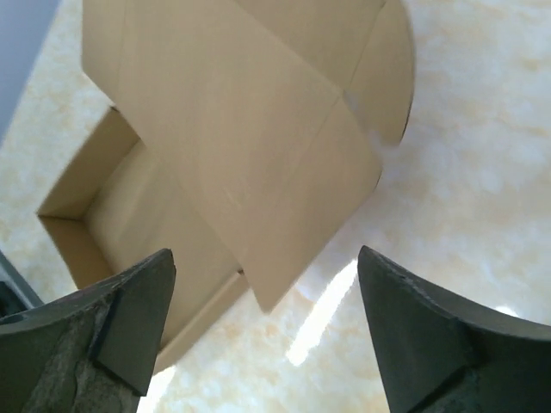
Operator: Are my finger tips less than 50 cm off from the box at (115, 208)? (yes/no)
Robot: yes
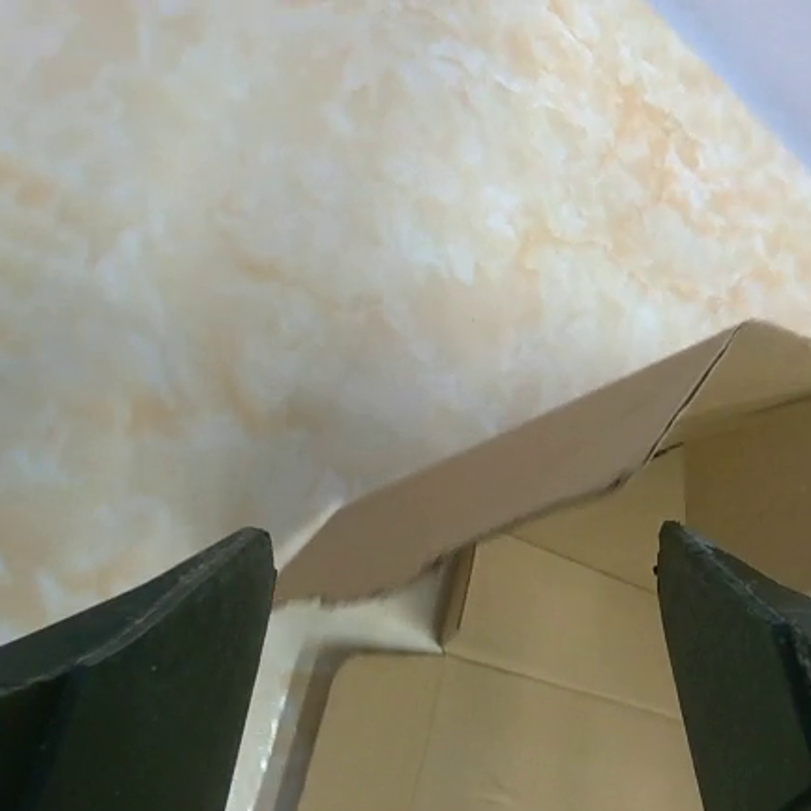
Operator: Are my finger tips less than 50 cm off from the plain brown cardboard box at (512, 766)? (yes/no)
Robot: yes
